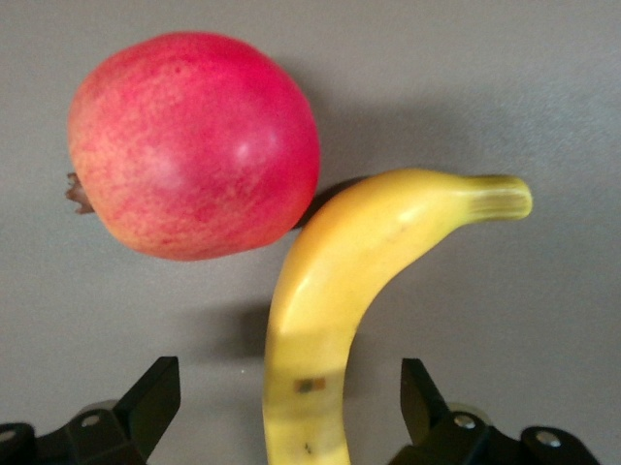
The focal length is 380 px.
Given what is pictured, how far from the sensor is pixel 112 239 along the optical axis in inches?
6.88

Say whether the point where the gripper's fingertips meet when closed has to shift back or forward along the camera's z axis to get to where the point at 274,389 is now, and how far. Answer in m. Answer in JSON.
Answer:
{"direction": "back", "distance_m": 0.022}

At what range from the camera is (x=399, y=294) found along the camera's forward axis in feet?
0.567

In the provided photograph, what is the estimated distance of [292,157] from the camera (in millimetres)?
110

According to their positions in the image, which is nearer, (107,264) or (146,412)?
(146,412)

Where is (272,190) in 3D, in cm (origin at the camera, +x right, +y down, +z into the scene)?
(-1.2, -1.3, 10.7)

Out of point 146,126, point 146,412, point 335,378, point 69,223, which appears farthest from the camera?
point 69,223

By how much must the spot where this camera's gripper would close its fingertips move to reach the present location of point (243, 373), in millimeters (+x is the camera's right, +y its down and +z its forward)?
(-24, 5, 19)

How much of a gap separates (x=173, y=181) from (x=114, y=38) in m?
0.107

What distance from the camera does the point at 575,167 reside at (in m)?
0.160

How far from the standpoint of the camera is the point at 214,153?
0.096m

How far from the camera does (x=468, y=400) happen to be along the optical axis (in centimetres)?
18.0

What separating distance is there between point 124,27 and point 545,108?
0.182 m

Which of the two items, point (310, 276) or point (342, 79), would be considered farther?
point (342, 79)

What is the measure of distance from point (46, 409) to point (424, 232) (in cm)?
20.6

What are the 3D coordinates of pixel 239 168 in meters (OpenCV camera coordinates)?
(-0.019, -0.018, 0.099)

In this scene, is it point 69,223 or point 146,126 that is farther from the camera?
point 69,223

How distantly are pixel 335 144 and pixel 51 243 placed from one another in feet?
0.462

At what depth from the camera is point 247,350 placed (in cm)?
18.1

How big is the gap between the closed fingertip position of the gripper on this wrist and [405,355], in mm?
56

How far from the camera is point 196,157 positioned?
0.313 feet

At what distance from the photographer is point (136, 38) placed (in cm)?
16.0

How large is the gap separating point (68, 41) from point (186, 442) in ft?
0.645

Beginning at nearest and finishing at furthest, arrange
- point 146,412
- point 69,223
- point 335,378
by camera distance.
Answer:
point 146,412 → point 335,378 → point 69,223

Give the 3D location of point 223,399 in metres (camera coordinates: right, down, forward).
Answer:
(-0.045, 0.081, 0.186)

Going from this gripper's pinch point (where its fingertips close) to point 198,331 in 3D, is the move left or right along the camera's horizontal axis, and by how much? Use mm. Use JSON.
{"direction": "left", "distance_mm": 45}

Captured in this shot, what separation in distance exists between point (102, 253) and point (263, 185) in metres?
0.114
